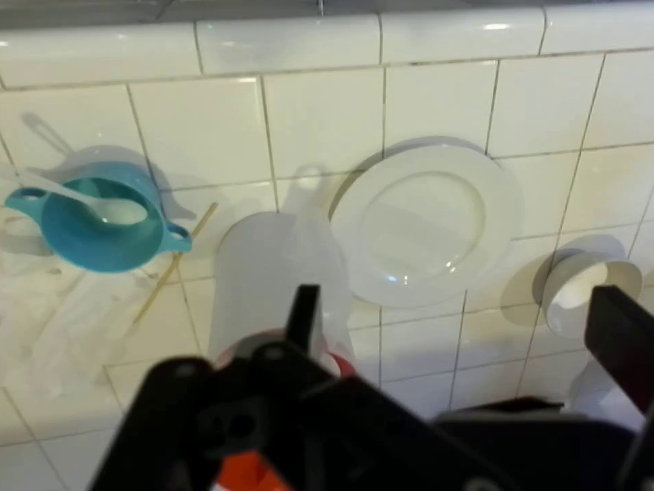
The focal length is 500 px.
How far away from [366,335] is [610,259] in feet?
1.038

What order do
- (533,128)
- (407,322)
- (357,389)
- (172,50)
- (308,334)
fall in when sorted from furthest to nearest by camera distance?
(407,322), (533,128), (172,50), (308,334), (357,389)

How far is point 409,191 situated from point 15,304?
0.413 meters

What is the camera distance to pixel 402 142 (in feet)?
1.635

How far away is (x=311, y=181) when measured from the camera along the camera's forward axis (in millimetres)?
510

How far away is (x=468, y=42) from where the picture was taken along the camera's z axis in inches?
17.78

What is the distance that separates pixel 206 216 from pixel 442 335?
35.0 cm

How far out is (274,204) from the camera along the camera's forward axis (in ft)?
1.700

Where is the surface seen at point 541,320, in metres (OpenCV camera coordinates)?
(0.299, 0.105, 0.678)

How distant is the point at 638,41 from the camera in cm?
47.3

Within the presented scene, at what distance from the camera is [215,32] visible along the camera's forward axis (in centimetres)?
42.3

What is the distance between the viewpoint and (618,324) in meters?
0.136

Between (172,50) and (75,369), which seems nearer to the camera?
(172,50)

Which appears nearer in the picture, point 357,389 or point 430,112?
point 357,389

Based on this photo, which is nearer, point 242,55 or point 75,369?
point 242,55

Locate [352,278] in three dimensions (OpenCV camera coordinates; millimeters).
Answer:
(30, 38, 568)

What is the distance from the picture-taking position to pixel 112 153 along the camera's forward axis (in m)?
0.468

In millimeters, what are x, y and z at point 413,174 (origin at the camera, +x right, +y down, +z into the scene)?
(90, -73, 509)

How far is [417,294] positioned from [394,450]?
1.721 feet

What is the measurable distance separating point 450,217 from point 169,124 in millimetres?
302

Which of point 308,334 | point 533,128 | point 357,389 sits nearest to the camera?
point 357,389

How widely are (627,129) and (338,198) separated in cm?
32.6

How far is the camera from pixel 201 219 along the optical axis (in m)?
0.516
